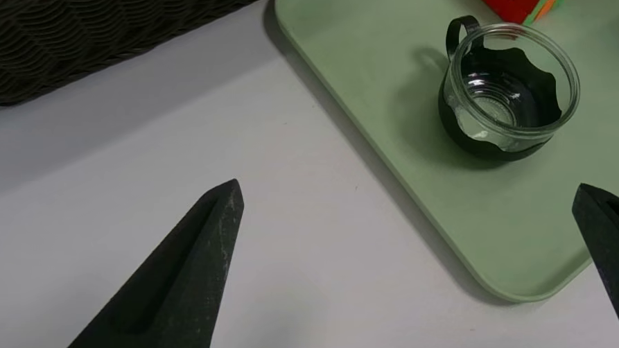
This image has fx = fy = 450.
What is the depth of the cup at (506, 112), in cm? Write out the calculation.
True size ≈ 8.2 cm
Endpoints: (500, 161), (517, 25)
Size in pixels = √((517 - 500)² + (161 - 25)²) = 137 px
Depth = focal length × true size / size in pixels = 450 × 8.2 / 137 = 26.9 cm
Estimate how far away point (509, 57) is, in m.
0.280
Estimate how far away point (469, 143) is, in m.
0.266
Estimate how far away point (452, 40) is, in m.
0.296
